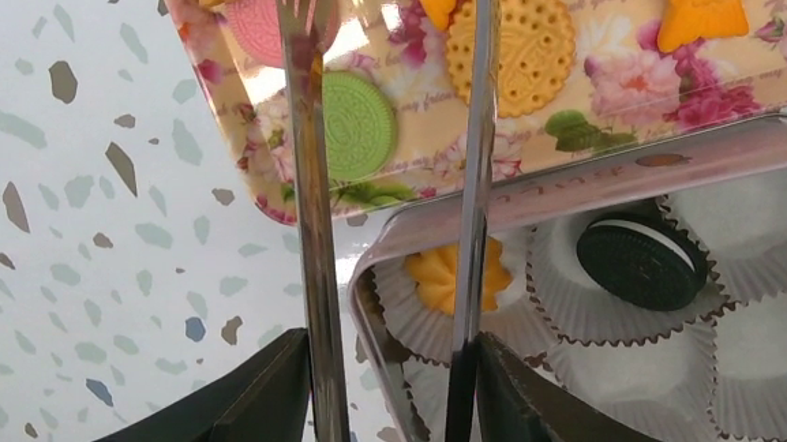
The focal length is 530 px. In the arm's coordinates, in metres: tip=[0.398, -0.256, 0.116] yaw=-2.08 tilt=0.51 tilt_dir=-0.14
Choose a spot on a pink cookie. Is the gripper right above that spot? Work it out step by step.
Pink cookie: at (253, 15)
Going straight down, the gripper lands at: (437, 241)
Error right in the picture: about -0.076 m
Error up in the picture: about 0.088 m
Picture right, in the arm's axes = (cos(yaw), sin(yaw)) = (cos(-2.08), sin(-2.08)) = (-0.487, -0.873)
Picture up, in the arm's axes = (-sin(yaw), cos(yaw)) = (0.873, -0.487)
Move = error right * picture right + error up * picture up = -0.076 * (-0.487, -0.873) + 0.088 * (0.873, -0.487) = (0.114, 0.023) m
New position = tip + move = (0.398, -0.256) + (0.114, 0.023) = (0.512, -0.233) m
Distance to move = sqrt(0.114^2 + 0.023^2) = 0.116 m
Lined up (within 0.02 m)? 0.116 >= 0.02, so no
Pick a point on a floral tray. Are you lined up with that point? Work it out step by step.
Floral tray: at (640, 94)
Going straight down, the gripper lands at: (437, 241)
Error right in the picture: about 0.075 m
Error up in the picture: about 0.061 m
Picture right, in the arm's axes = (cos(yaw), sin(yaw)) = (cos(-2.08), sin(-2.08)) = (-0.487, -0.873)
Picture up, in the arm's axes = (-sin(yaw), cos(yaw)) = (0.873, -0.487)
Move = error right * picture right + error up * picture up = 0.075 * (-0.487, -0.873) + 0.061 * (0.873, -0.487) = (0.017, -0.095) m
New position = tip + move = (0.398, -0.256) + (0.017, -0.095) = (0.415, -0.351) m
Distance to move = sqrt(0.017^2 + (-0.095)^2) = 0.097 m
Lined up (within 0.02 m)? 0.097 >= 0.02, so no
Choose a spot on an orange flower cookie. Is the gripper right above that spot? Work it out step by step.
Orange flower cookie: at (538, 33)
Going straight down, the gripper lands at: (437, 241)
Error right in the picture: about 0.034 m
Error up in the picture: about 0.082 m
Picture right, in the arm's axes = (cos(yaw), sin(yaw)) = (cos(-2.08), sin(-2.08)) = (-0.487, -0.873)
Picture up, in the arm's axes = (-sin(yaw), cos(yaw)) = (0.873, -0.487)
Move = error right * picture right + error up * picture up = 0.034 * (-0.487, -0.873) + 0.082 * (0.873, -0.487) = (0.055, -0.070) m
New position = tip + move = (0.398, -0.256) + (0.055, -0.070) = (0.453, -0.326) m
Distance to move = sqrt(0.055^2 + (-0.070)^2) = 0.089 m
Lined up (within 0.02 m)? 0.089 >= 0.02, so no
